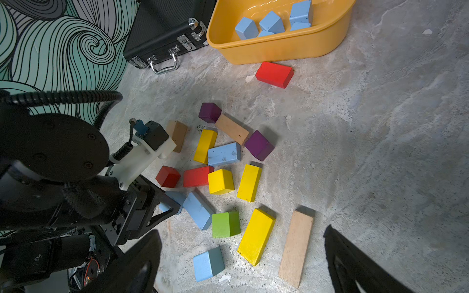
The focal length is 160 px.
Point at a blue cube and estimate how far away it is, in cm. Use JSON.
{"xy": [246, 28], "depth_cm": 32.1}
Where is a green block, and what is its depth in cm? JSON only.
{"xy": [225, 222], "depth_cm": 23.5}
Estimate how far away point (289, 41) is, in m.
0.240
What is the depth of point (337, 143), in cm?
22.2
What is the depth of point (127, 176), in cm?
21.9
